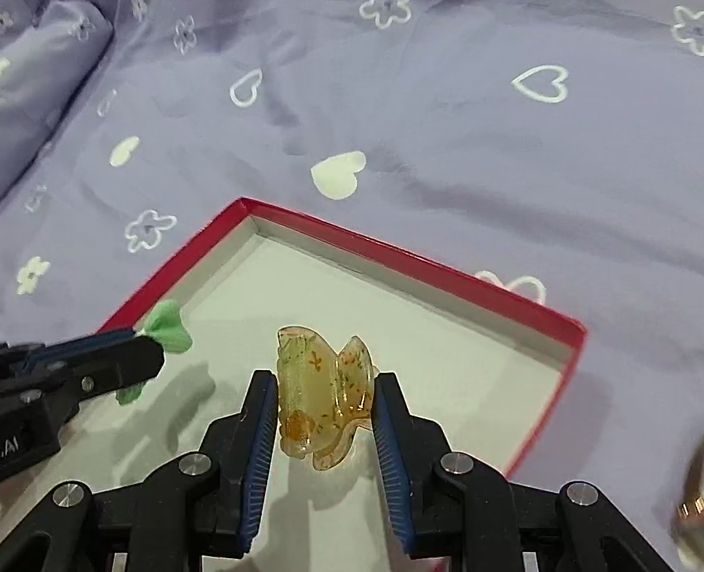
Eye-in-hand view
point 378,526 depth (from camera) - 13.8 cm
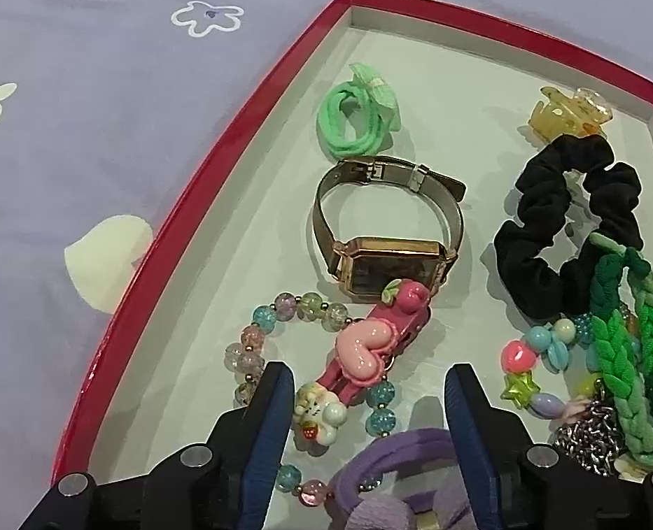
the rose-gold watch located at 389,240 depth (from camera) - 13.6 cm
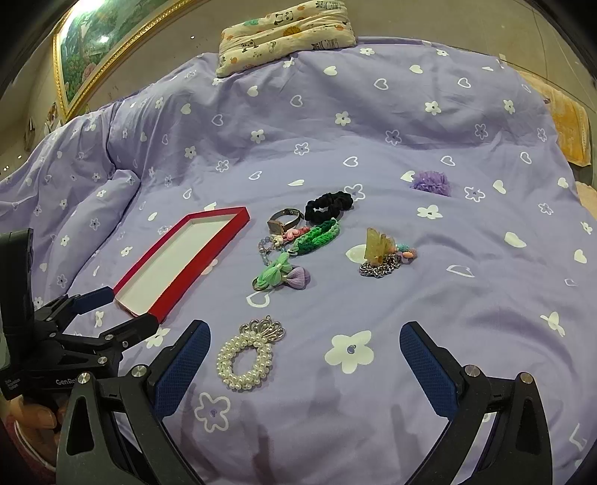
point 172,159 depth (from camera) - 65.2 cm
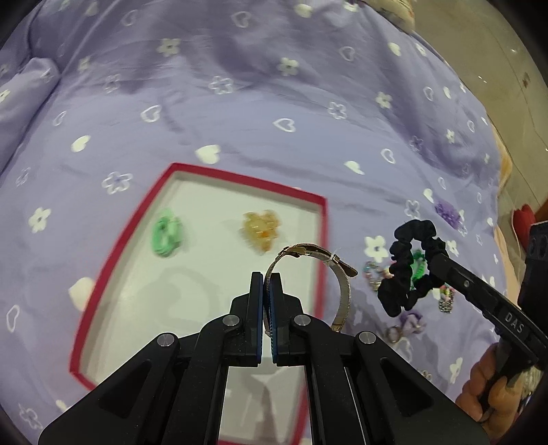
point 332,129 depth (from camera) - 37.1 cm
